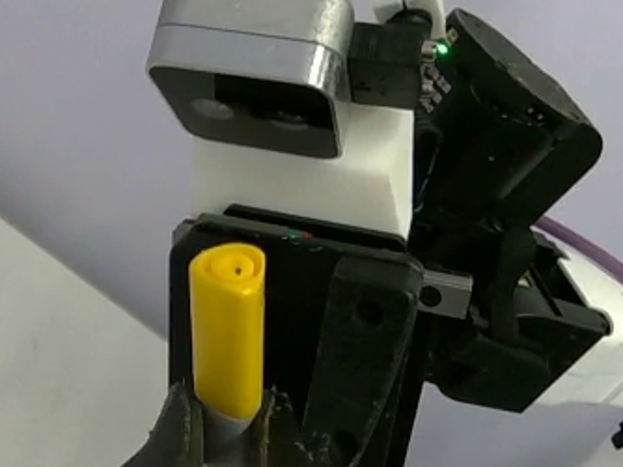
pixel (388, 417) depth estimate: 0.194 metres
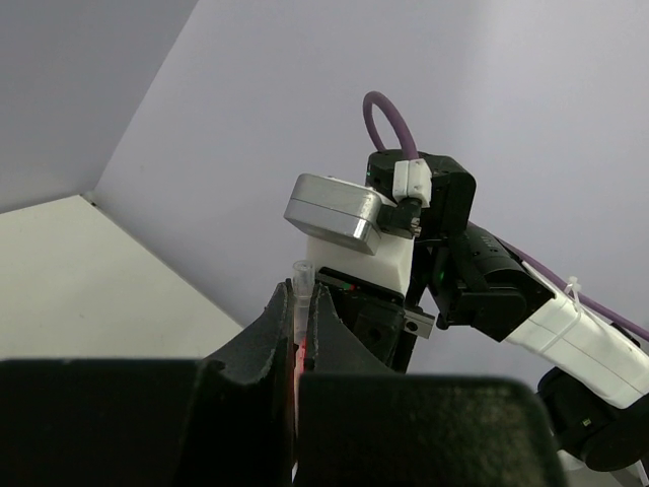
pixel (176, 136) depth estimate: 0.735 metres
